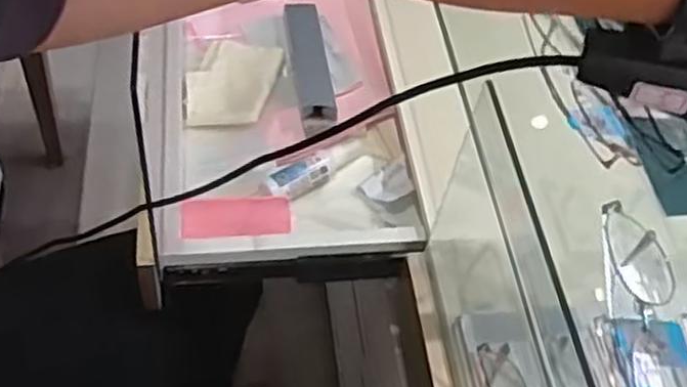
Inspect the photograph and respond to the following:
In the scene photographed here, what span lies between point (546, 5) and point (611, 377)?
0.38 meters

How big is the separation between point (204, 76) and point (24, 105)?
92.8 cm

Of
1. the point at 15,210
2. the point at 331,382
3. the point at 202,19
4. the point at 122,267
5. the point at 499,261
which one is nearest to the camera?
the point at 499,261

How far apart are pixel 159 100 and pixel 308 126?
0.558 feet

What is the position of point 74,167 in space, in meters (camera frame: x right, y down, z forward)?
(-0.542, -0.052, 1.552)

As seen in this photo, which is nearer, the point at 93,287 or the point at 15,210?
the point at 93,287

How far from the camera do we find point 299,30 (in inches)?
35.18

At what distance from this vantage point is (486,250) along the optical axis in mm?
689

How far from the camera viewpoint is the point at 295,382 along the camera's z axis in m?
1.25

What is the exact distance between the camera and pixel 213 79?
33.50 inches

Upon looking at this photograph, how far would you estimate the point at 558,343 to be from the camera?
0.63m

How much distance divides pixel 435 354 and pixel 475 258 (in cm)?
10.2

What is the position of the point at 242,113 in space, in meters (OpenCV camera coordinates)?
(-0.106, -0.084, 0.808)

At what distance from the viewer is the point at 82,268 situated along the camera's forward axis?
74.7 centimetres

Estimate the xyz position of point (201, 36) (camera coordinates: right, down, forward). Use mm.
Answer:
(-163, -180, 885)

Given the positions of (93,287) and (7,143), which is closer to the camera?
(93,287)

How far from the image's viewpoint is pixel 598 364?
0.61 m

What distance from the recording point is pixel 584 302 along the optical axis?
659 millimetres

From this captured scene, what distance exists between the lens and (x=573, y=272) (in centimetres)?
67.5

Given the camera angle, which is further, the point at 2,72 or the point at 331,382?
the point at 2,72

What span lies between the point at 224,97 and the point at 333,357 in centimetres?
56.1

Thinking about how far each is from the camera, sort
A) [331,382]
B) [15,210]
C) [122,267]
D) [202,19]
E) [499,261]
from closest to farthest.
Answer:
[499,261]
[122,267]
[202,19]
[331,382]
[15,210]

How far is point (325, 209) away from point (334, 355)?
21.00 inches
